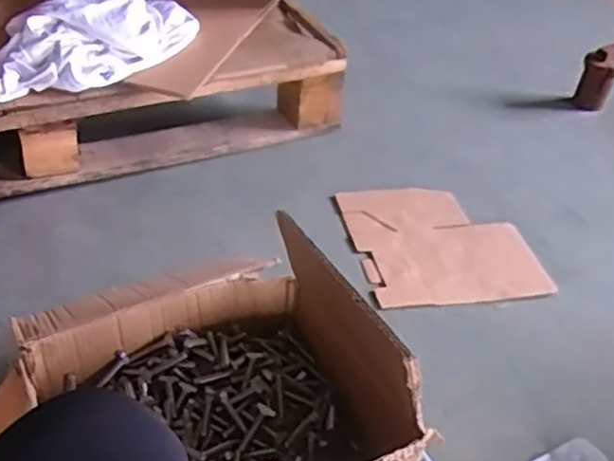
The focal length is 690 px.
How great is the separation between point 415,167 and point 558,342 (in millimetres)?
400

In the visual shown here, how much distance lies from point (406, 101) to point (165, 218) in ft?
1.928

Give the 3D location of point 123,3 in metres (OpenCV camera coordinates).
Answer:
(-0.307, -0.384, 1.115)

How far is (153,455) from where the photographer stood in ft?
1.217

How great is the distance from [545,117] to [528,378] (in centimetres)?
68.3

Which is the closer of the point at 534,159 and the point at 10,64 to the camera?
the point at 10,64

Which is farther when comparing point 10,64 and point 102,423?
point 10,64

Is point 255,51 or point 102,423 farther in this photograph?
point 255,51

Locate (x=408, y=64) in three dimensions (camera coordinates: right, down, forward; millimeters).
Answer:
(218, -371, 1590)

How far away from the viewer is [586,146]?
1.398 meters

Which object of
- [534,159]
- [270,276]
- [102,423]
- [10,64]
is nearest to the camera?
[102,423]

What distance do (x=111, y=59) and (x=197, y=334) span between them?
0.508 meters

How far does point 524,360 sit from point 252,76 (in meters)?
0.607

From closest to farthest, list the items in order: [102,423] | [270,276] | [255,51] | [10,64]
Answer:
[102,423] → [270,276] → [10,64] → [255,51]

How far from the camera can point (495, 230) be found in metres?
1.177

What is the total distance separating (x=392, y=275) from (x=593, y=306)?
0.893 ft

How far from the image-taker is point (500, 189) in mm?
1272

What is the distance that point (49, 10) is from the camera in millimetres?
1060

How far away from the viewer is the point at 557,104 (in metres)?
1.498

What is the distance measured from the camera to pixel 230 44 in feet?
3.965

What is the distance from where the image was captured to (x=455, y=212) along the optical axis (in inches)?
47.49

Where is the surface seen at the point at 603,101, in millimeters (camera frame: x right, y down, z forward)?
(574, -260, 1501)

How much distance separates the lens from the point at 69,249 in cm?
102.7
